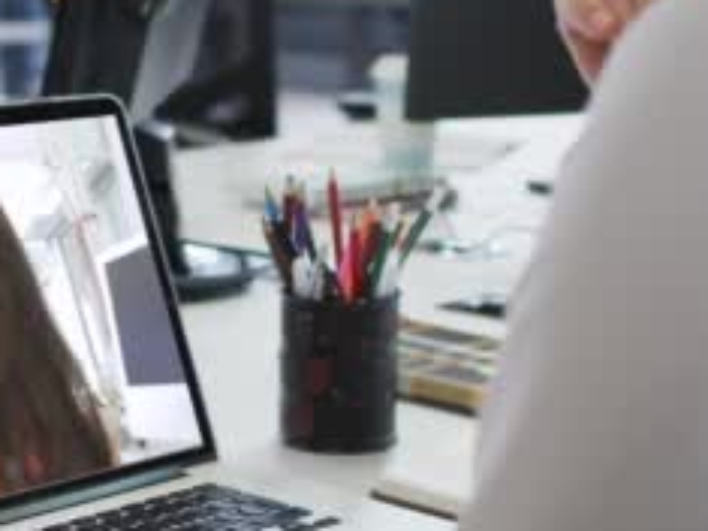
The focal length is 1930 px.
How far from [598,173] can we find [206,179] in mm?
1751

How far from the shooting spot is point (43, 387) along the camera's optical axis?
120 centimetres

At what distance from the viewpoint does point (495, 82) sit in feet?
6.69

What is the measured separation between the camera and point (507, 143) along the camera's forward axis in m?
2.70

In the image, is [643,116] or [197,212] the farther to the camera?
[197,212]

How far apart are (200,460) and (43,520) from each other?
0.15 m

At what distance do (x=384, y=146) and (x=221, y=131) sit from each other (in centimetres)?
94

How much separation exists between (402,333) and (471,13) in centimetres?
52

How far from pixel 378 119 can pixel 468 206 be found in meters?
0.32

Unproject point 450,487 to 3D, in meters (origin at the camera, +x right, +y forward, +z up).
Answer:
(0.06, 1.24, -0.14)

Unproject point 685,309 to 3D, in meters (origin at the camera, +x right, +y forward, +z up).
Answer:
(0.11, 0.63, -0.01)

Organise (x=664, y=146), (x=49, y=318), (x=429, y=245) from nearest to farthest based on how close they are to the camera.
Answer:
(x=664, y=146), (x=49, y=318), (x=429, y=245)

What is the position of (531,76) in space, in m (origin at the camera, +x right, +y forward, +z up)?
(0.19, 2.05, 0.20)

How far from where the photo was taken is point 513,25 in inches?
79.8

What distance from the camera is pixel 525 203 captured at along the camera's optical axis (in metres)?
2.30

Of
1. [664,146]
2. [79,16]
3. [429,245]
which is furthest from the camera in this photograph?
[429,245]

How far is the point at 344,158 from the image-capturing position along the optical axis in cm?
247

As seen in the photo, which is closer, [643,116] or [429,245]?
[643,116]

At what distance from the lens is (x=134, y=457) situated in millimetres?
1235

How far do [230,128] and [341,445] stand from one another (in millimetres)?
1953

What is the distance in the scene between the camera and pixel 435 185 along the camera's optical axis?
7.45ft

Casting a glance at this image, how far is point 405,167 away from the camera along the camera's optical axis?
231cm

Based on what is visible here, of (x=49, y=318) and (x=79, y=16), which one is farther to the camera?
(x=79, y=16)
